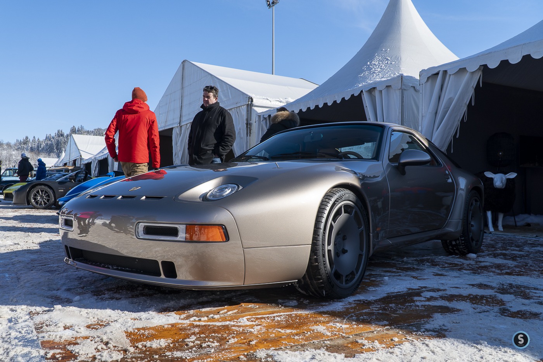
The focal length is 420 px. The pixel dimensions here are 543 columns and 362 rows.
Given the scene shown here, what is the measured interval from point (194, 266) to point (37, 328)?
0.72m

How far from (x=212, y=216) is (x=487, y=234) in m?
5.42

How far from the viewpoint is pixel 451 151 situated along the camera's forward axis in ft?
24.3

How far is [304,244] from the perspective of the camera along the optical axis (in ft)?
7.06

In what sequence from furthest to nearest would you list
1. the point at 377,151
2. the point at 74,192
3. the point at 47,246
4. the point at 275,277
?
the point at 74,192 > the point at 47,246 > the point at 377,151 > the point at 275,277

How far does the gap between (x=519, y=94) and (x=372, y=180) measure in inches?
272

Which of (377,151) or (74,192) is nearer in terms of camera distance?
(377,151)

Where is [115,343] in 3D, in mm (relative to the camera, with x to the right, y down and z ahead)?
(-619, 646, 1670)

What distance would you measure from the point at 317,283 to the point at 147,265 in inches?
34.2

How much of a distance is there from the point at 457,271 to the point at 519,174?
20.5 ft

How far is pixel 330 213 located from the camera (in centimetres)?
229

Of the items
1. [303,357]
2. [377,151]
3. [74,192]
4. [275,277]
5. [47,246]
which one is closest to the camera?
[303,357]

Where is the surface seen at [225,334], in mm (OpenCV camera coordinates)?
(-197, 653, 1794)

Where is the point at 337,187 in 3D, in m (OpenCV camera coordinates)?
(0.38, 0.04, 2.43)

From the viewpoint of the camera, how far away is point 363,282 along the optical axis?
9.12 feet

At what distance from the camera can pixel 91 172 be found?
2611cm

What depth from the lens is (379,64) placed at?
8062 mm

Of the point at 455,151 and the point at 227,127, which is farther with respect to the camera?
the point at 455,151

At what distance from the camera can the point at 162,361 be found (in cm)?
152

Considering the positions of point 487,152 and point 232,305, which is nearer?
point 232,305

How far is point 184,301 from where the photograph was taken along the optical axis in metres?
2.29

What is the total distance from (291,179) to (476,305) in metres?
1.21

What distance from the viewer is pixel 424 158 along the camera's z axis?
2963mm
